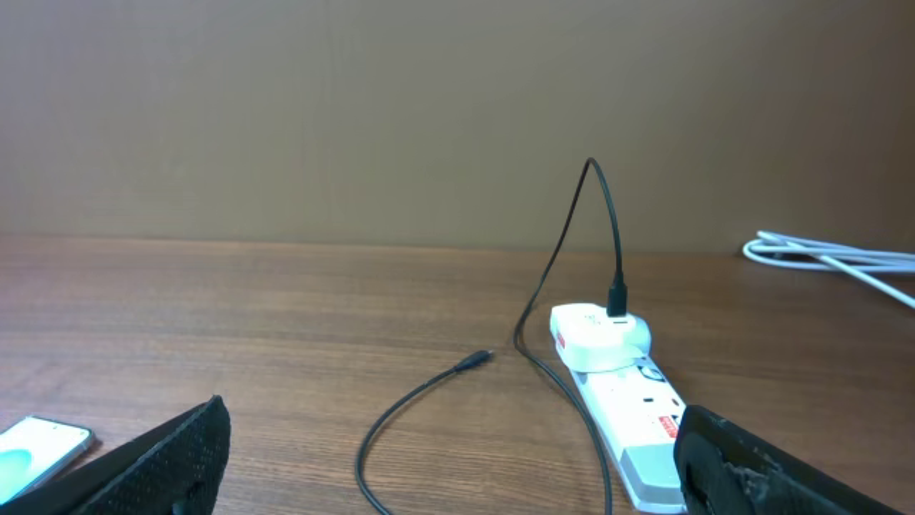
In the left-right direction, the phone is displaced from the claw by 29.6 centimetres to the left.
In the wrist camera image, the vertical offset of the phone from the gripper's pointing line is 18.9 centimetres down.
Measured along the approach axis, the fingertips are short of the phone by 17.1 centimetres.
